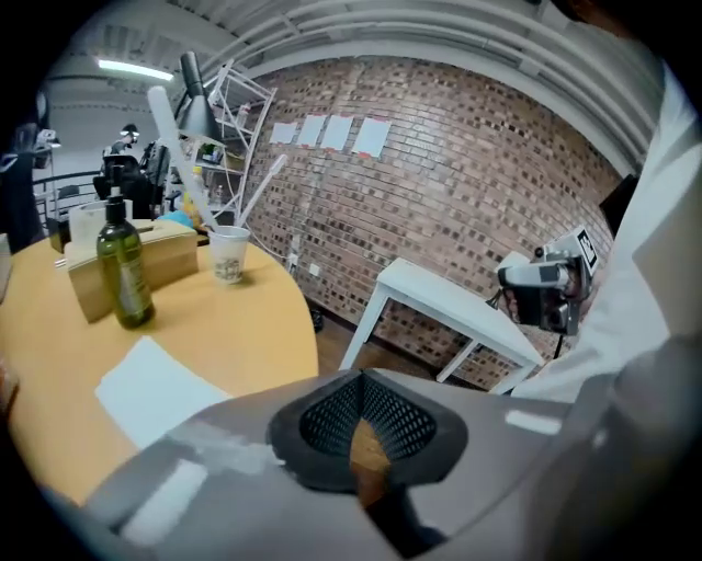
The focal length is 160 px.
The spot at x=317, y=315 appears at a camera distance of 1323 mm.
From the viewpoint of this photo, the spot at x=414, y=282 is 682 mm away.
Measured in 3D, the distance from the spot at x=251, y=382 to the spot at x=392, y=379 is 151 mm.
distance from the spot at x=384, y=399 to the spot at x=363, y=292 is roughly 1228 mm
